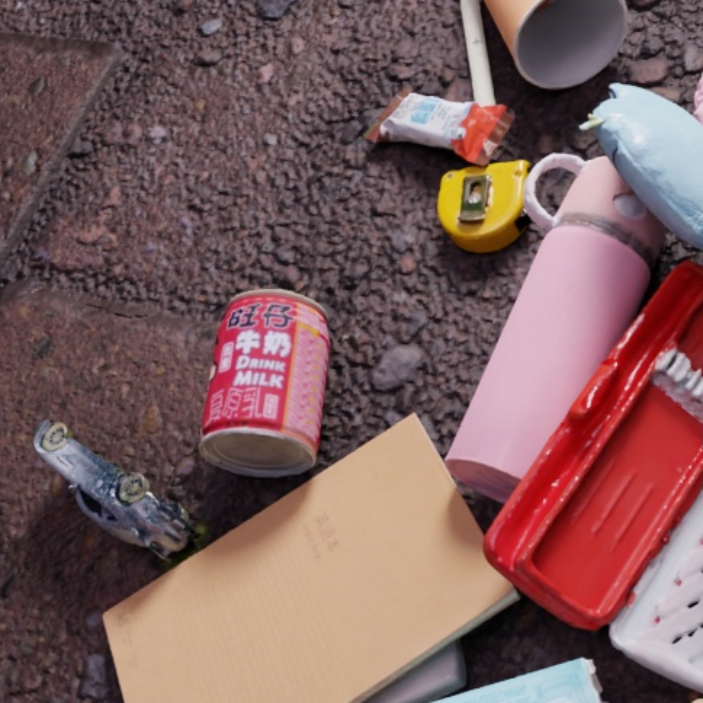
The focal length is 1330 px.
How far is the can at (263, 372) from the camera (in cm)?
77.3
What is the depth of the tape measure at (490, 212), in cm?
81.6
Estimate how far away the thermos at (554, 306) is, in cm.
73.3
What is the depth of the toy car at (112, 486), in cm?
77.6
